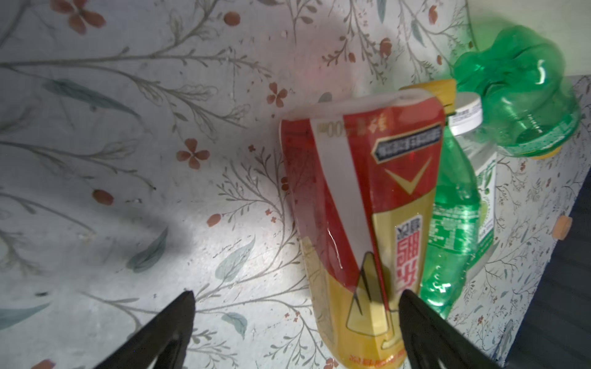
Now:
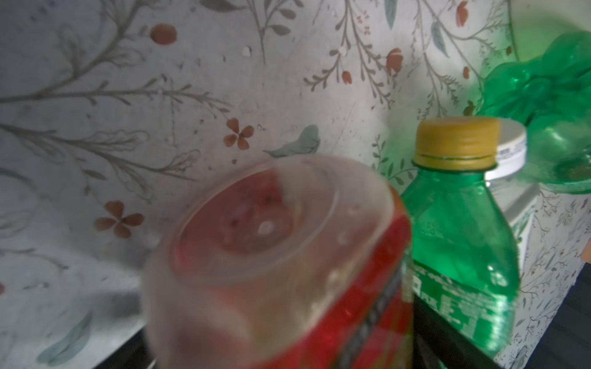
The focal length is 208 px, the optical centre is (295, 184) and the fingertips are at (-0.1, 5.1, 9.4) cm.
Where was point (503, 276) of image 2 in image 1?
[467, 192]
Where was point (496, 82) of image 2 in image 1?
[462, 68]
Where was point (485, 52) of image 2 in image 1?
[453, 45]
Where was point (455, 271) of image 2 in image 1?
[437, 197]
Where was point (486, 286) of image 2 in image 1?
[459, 201]
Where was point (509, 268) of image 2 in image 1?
[470, 186]
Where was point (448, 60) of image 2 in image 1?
[425, 49]
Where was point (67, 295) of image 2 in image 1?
[153, 211]
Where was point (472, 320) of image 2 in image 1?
[452, 232]
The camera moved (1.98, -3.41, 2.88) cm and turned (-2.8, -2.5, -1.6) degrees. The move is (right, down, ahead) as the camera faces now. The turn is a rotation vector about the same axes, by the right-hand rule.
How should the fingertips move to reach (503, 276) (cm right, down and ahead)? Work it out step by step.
In image 1: (467, 192)
Lens distortion: small
With the camera's turn undone = (467, 192) rotated by (2.8, 2.5, 1.6) degrees = (482, 187)
Disparity in y = 187 - 276 = -89 px
Pixels from centre = 187 - 184 = 3 px
Depth = (focal length * move down - pixels from centre * move ahead) / disparity = (208 * (-3.41) - 3 * 2.88) / (-89) = (-709.28 - 8.64) / (-89) = -717.92 / (-89) = 8.1 cm
Right of the camera: about 8.1 cm
Down from the camera: about 3.4 cm
Offset = (right, down, depth) - fingertips = (8.1, 3.4, 8.1) - (-0.1, 5.1, 9.4) = (8.2, -1.7, -1.3) cm
Is that point where the fingertips would close? no
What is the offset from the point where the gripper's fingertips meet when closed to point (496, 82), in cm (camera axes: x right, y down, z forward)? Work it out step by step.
In image 1: (462, 68)
Lens distortion: small, but non-square pixels can throw off triangulation
Estimated depth: about 13.0 cm
Right of the camera: about 12.6 cm
Down from the camera: about -6.0 cm
Offset = (right, down, depth) - fingertips = (12.6, -6.0, 13.0) - (-0.1, 5.1, 9.4) = (12.7, -11.1, 3.6) cm
Is that point where the fingertips would close? no
